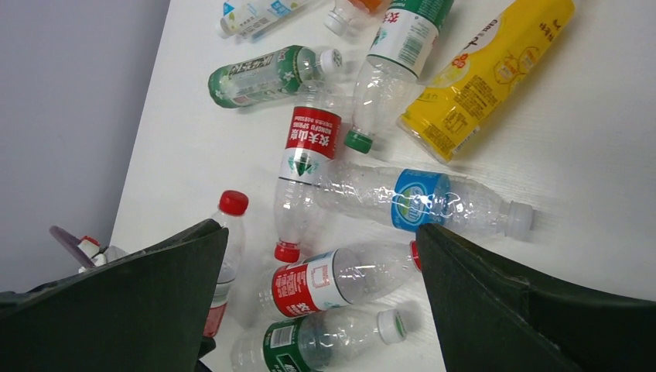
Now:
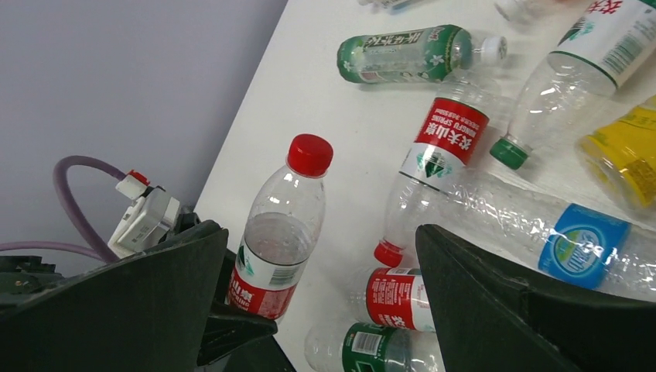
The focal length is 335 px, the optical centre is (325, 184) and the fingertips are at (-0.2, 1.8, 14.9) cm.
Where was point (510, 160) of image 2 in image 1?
[359, 146]
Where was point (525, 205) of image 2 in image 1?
[373, 179]
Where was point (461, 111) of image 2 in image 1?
[315, 114]
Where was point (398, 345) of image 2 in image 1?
[308, 328]
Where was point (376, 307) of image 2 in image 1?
[282, 301]
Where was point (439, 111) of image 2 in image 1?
[297, 118]
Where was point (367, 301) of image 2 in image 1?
[274, 298]
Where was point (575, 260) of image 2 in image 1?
[412, 211]
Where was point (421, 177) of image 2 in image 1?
[296, 177]
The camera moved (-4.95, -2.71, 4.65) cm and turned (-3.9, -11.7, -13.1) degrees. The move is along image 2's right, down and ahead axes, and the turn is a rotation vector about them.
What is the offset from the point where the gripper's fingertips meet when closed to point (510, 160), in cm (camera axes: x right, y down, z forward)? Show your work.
Match in image 1: (359, 146)
Lens distortion: small
With the camera's turn undone = (359, 146) rotated by (3.9, 11.7, 13.1) degrees = (442, 138)
Parallax in x = 442 - 510 = -68 px
Pixels from centre = 442 - 325 = 117 px
Depth = (focal length * move right - pixels from centre * move ahead) / parallax = (335 * (-4.95) - 117 * 4.65) / (-68) = (-1658.25 - 544.05) / (-68) = -2202.3 / (-68) = 32.4 cm
Right of the camera: about 18.1 cm
Down from the camera: about -2.3 cm
From the fingertips = (right, down, depth) - fingertips = (18.1, -2.3, 32.4) - (-0.2, 1.8, 14.9) = (18.3, -4.1, 17.5) cm
Between the fingers? no
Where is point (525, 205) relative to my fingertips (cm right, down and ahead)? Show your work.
Match in image 1: (373, 179)
Lens distortion: small
With the camera's turn undone = (373, 179) rotated by (3.9, 11.7, 13.1) degrees = (448, 175)
Parallax in x = 448 - 525 = -77 px
Pixels from centre = 448 - 325 = 123 px
Depth = (focal length * move right - pixels from centre * move ahead) / parallax = (335 * (-4.95) - 123 * 4.65) / (-77) = (-1658.25 - 571.95) / (-77) = -2230.2 / (-77) = 29.0 cm
Right of the camera: about 17.5 cm
Down from the camera: about 1.9 cm
From the fingertips = (right, down, depth) - fingertips = (17.5, 1.9, 29.0) - (-0.2, 1.8, 14.9) = (17.7, 0.1, 14.1) cm
Between the fingers? no
